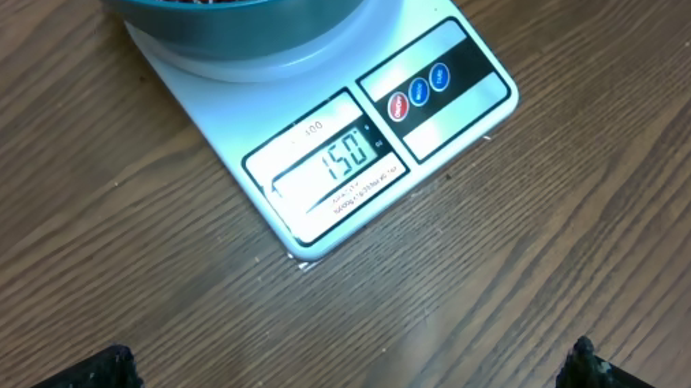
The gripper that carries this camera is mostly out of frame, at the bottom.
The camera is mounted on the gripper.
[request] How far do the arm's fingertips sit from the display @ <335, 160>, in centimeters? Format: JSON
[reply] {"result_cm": 14.5}
